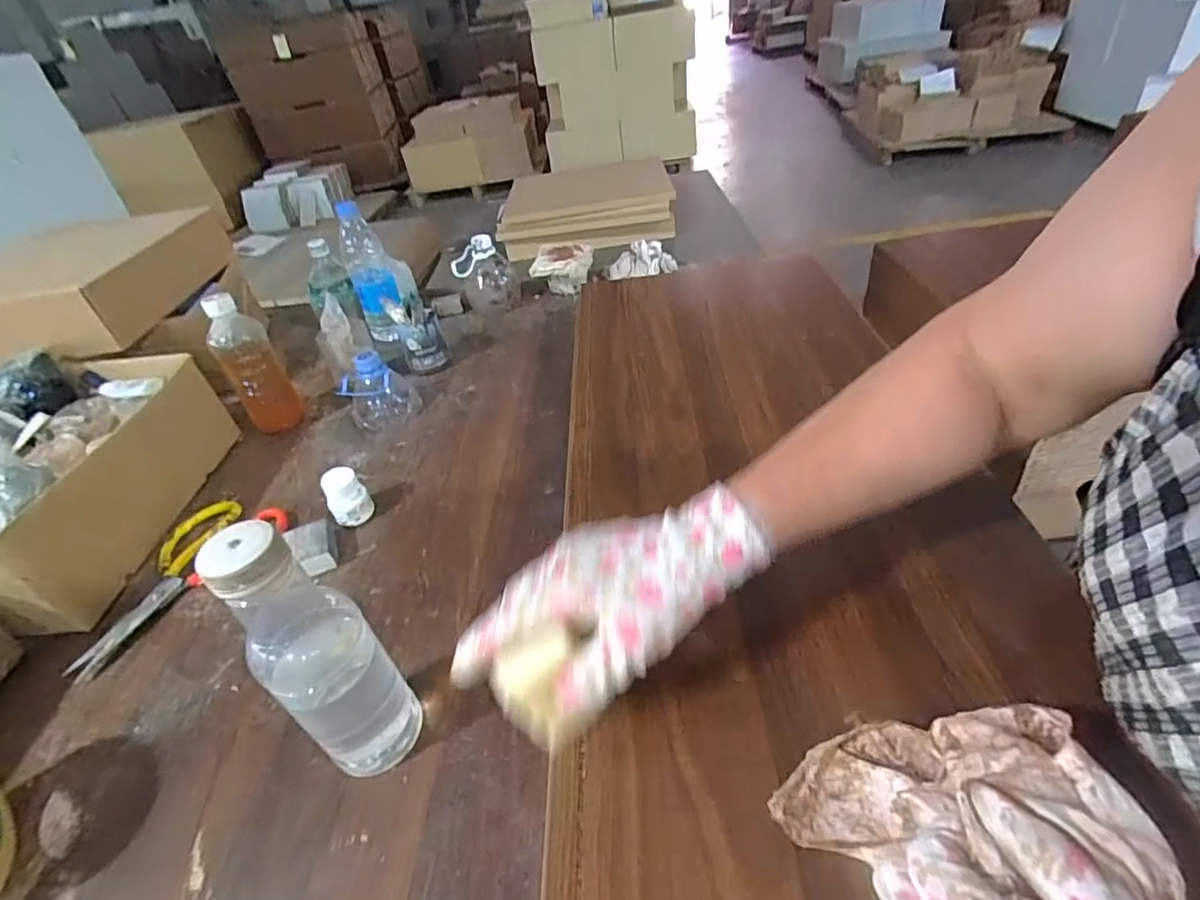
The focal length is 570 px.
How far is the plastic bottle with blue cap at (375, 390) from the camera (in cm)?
74.6
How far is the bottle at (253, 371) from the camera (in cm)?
73.0
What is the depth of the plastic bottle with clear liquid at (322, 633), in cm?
35.8
